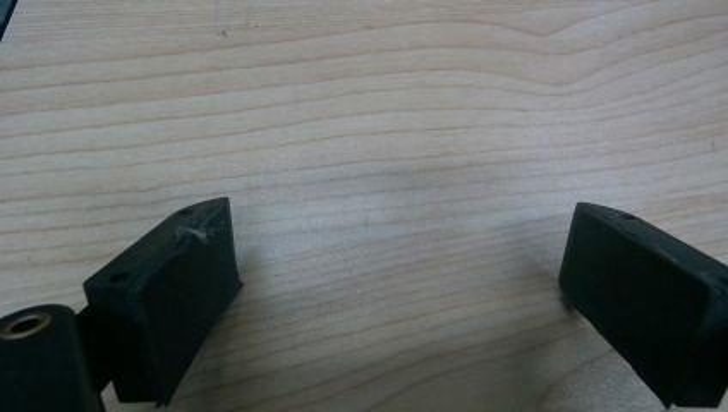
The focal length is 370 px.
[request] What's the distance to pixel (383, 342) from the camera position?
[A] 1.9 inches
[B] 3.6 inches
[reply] B
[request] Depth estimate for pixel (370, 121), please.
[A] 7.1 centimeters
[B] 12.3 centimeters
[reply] B
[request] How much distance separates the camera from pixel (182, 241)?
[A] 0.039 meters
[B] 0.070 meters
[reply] B
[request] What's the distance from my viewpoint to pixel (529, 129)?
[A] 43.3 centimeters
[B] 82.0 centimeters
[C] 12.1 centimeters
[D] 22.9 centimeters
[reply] C
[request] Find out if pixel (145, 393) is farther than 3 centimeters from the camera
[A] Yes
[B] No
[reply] A
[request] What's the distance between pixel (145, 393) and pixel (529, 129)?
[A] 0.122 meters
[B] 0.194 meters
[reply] A
